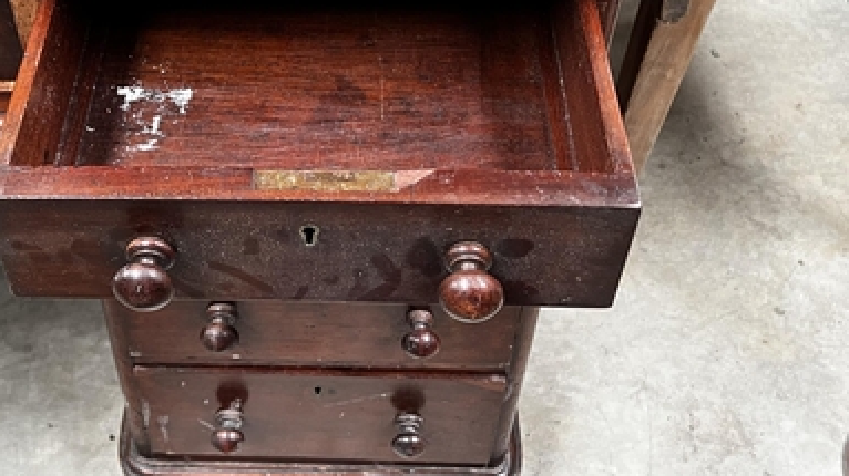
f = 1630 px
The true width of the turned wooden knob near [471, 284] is 0.037 m.
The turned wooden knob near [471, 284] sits 1.013 m from the camera.
